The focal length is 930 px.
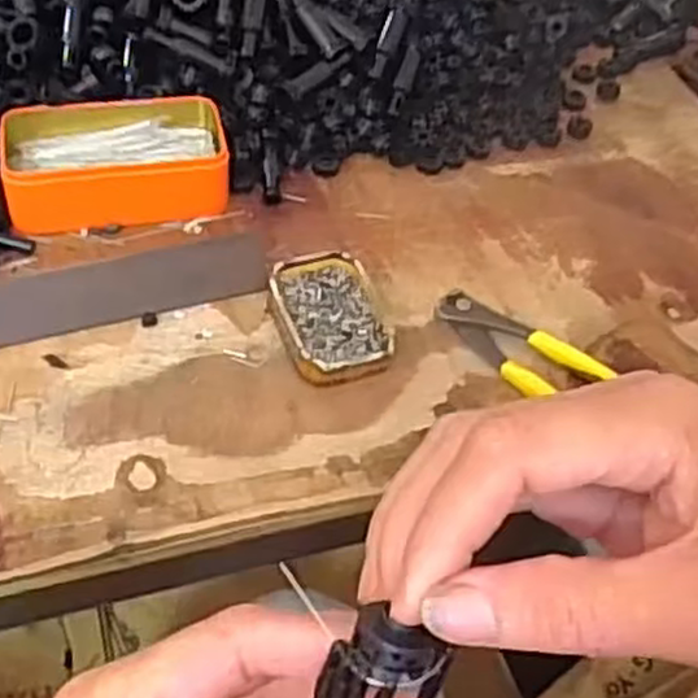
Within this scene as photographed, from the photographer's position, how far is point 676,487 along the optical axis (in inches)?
8.63

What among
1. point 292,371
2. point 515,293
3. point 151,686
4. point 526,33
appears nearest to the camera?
point 151,686

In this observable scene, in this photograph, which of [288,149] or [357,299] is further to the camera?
[288,149]

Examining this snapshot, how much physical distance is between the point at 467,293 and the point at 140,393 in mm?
215

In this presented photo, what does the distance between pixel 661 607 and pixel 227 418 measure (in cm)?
34.5

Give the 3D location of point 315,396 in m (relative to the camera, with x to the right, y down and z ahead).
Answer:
(-0.019, 0.027, 0.535)

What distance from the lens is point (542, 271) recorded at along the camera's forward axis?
0.615 meters

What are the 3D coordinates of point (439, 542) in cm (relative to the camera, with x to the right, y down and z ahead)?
(2.1, 4.4, 21.5)

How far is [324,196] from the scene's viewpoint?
0.651m

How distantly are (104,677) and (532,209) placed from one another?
49.7cm

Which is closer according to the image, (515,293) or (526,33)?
(515,293)

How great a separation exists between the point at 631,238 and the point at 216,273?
0.945 ft

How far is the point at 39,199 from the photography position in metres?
0.590

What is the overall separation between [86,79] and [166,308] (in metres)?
0.182

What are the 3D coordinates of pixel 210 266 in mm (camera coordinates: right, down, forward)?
(-84, -50, 563)

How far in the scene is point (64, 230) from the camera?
59.9cm

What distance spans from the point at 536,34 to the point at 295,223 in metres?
0.280

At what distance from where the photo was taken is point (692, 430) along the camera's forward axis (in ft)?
0.712

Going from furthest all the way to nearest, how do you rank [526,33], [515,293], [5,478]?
1. [526,33]
2. [515,293]
3. [5,478]

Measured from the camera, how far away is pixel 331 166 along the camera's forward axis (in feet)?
2.173

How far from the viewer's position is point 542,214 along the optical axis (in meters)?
0.655

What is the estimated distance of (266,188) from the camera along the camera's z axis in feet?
2.070
